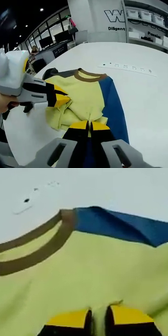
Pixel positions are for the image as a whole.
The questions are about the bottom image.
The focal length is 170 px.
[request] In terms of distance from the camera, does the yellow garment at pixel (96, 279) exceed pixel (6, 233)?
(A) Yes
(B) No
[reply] B
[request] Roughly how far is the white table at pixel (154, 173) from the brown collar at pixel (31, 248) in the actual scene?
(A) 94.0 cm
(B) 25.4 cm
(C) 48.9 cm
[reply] B
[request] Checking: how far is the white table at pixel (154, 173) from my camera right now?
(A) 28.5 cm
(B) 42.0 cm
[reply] A
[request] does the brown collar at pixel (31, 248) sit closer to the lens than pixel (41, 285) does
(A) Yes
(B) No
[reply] B
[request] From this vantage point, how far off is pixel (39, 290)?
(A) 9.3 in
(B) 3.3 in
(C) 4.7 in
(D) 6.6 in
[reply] D
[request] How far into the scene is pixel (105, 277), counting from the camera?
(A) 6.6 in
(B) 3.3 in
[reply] A
